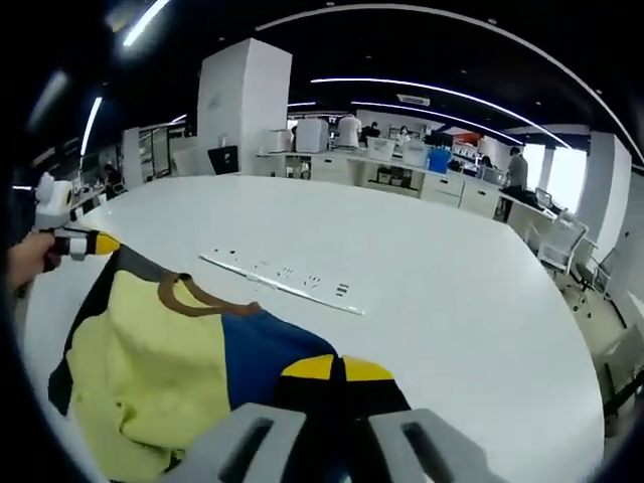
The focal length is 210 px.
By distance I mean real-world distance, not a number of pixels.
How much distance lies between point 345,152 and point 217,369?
2.53 meters

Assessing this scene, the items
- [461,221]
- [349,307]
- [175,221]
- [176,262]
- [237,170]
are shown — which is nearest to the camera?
[349,307]

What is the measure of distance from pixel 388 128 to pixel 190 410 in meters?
6.45

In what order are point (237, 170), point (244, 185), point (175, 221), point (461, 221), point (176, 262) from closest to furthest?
point (176, 262) → point (175, 221) → point (461, 221) → point (244, 185) → point (237, 170)

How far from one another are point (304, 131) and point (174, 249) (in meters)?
2.11

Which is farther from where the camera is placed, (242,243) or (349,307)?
(242,243)

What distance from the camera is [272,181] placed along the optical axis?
824 millimetres

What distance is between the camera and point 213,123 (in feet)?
6.97

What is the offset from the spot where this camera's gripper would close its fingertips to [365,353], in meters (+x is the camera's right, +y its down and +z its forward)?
(0.021, 0.041, 0.066)

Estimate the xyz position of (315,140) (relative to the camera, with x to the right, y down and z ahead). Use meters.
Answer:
(-0.192, -1.240, 2.008)

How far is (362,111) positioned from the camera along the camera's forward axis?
507.1cm

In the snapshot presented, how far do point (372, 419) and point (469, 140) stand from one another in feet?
21.08

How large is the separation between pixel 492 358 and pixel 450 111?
642.9cm

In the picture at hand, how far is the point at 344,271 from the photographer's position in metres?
0.31

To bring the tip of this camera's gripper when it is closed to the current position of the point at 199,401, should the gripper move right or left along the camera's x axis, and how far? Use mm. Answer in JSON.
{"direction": "left", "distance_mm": 115}

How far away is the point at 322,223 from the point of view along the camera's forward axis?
1.498 ft

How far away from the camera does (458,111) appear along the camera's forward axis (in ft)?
13.14

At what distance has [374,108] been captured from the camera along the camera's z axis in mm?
4916

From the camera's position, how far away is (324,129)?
204.1cm

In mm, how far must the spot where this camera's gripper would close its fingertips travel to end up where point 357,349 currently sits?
80

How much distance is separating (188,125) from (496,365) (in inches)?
152.30

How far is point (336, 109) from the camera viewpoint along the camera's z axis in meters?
5.22

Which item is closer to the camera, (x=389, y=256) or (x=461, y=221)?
(x=389, y=256)

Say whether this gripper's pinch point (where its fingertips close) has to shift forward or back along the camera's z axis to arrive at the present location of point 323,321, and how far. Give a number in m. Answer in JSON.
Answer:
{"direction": "forward", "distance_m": 0.100}

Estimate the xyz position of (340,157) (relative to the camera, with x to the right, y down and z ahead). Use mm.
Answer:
(73, -1010, 1986)

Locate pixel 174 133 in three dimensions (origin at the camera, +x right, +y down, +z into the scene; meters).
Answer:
(-4.460, -3.473, 3.917)

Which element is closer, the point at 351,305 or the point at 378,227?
the point at 351,305
